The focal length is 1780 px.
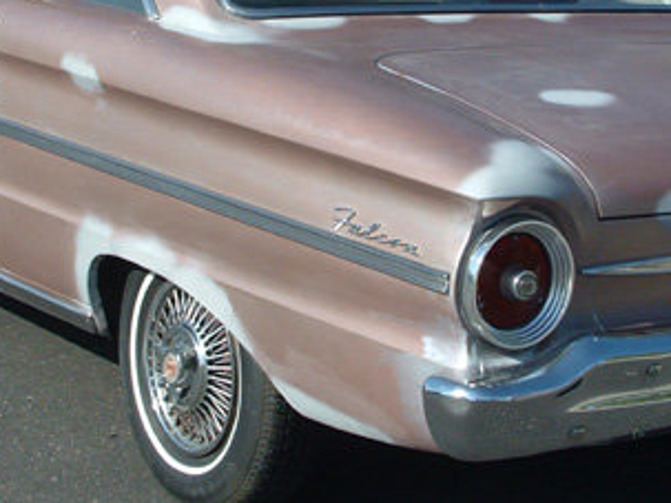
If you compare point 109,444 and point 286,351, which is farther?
point 109,444

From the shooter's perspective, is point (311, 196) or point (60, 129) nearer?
point (311, 196)

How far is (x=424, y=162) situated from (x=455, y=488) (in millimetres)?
1421

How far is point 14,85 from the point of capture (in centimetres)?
481

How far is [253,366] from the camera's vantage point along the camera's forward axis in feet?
13.5

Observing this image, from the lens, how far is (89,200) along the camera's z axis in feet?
14.8

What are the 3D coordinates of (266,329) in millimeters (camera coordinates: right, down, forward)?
(-152, 170, 3955)

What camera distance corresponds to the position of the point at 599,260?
362 cm

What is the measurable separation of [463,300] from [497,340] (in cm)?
11

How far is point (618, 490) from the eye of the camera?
4.75m

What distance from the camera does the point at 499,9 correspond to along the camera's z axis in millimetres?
4813

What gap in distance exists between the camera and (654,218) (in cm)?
366

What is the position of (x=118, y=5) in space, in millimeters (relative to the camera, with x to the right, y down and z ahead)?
(-570, -645, 4648)

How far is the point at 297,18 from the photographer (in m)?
4.47

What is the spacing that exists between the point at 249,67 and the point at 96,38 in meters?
0.60

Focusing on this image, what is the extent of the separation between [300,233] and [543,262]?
0.56m

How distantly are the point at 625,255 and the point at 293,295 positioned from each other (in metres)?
0.72

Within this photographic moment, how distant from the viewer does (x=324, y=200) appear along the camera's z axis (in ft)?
12.4

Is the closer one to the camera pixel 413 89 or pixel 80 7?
pixel 413 89

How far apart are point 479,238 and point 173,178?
3.27ft

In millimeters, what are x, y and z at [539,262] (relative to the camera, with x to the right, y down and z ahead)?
(408, 22, 3575)
